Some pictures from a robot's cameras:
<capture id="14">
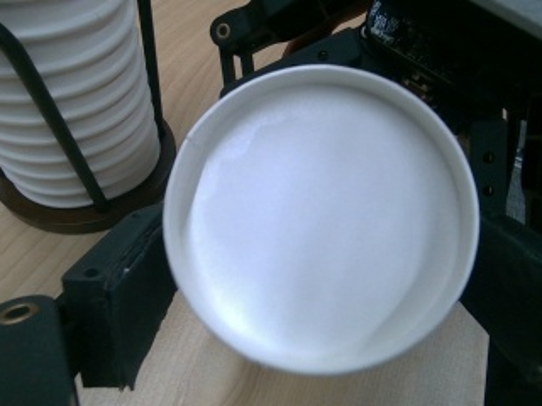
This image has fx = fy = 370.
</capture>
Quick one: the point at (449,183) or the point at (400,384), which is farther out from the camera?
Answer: The point at (400,384) sits farther back.
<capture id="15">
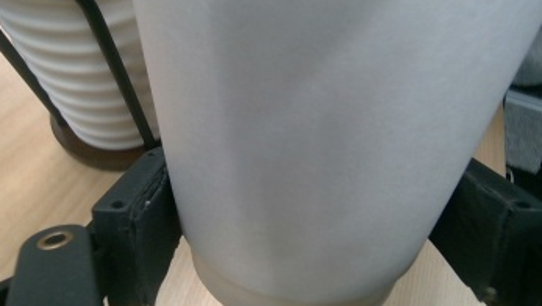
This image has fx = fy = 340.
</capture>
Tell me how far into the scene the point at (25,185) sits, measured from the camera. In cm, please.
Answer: Depth: 20.6 centimetres.
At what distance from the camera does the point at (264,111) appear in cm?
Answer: 4.9 centimetres, roughly.
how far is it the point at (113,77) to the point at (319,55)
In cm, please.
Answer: Best guess: 15.3 centimetres.
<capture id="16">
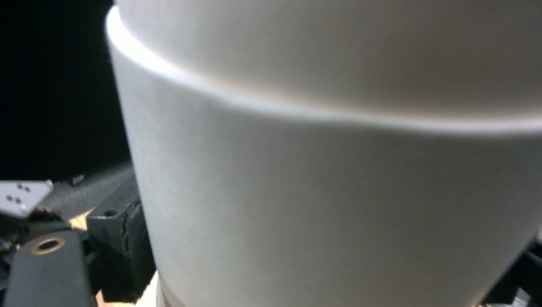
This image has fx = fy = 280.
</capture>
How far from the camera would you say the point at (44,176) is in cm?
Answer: Roughly 137.5 centimetres.
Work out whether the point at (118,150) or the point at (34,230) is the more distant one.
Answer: the point at (118,150)
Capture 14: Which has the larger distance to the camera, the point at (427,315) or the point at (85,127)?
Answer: My answer is the point at (85,127).
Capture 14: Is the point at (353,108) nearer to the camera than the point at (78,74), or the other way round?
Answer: The point at (353,108), I think.
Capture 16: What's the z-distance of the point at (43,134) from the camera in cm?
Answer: Around 129.9 centimetres.
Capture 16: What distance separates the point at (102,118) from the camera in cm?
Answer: Its depth is about 144.3 centimetres.
